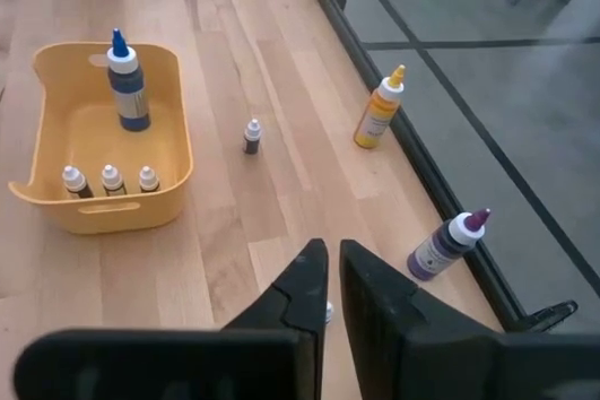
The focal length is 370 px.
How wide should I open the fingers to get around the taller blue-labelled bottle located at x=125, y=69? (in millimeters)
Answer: 33 millimeters
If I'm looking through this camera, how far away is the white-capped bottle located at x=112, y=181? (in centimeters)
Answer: 35.1 centimeters
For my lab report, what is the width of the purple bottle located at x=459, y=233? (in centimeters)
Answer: 3.3 centimeters
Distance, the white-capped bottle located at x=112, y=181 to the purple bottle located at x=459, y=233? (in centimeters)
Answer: 32.7 centimeters
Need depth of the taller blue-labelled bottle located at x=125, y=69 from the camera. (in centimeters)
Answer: 36.7 centimeters
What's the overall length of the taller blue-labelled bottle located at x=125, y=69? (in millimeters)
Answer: 111 millimeters
